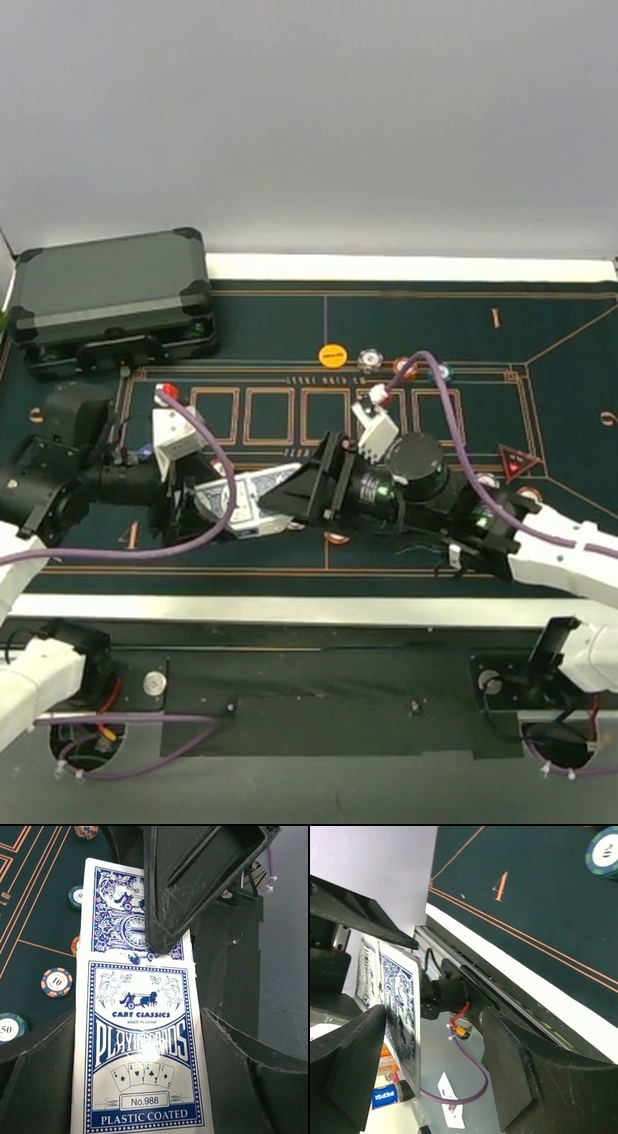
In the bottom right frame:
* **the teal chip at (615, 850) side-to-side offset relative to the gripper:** Right 16 cm.
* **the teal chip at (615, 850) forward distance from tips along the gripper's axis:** 14 cm.
